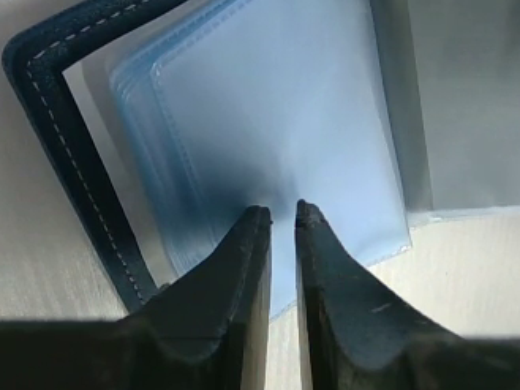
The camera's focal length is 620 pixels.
As viewed by the camera, the card holder at (x=38, y=59) sits, relative to the gripper fingers, on the left.
Best lateral move for the gripper to clear the plain grey card: left.
